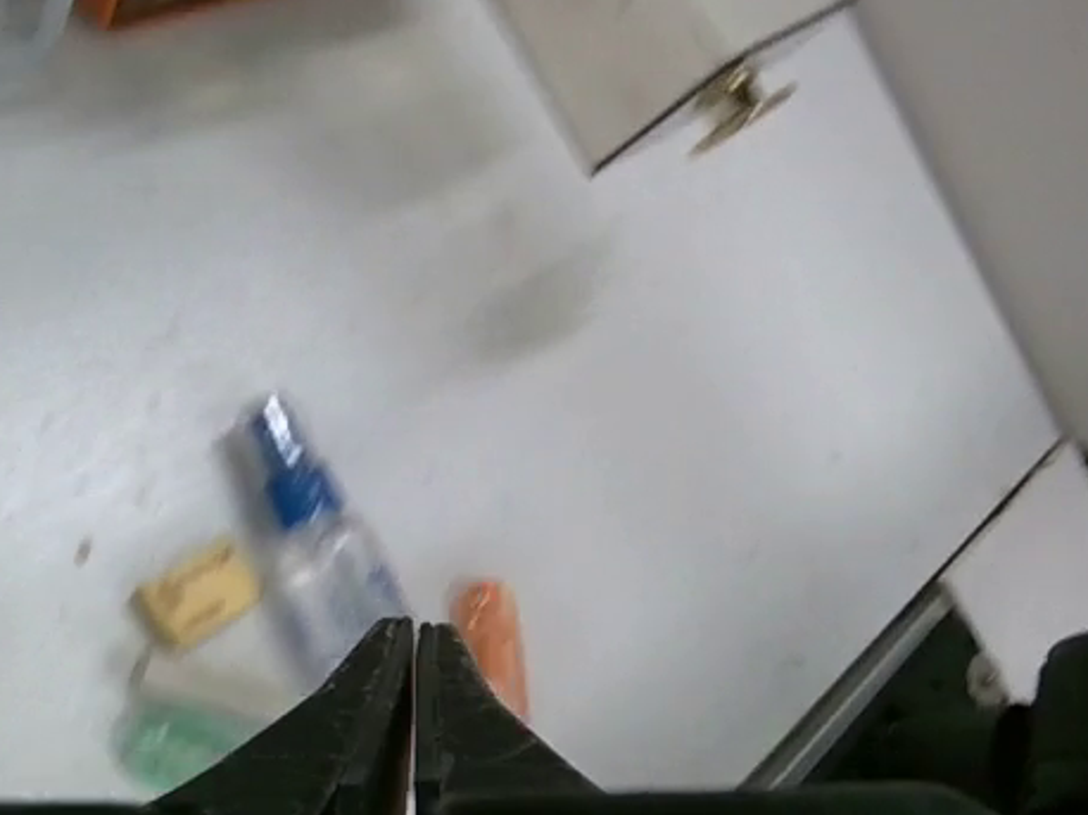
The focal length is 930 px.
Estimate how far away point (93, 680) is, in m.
0.271
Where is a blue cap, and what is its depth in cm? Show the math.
Location: (300, 488)
Opposite edges: (261, 402), (313, 519)
Span in the image = sqrt((313 - 261)^2 + (519 - 402)^2) = 128 px
Real span: about 4.3 cm
Depth = focal length * real span / span in the image = 930 * 4.3 / 128 = 31.2 cm
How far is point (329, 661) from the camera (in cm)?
30.8
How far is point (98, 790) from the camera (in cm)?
26.4
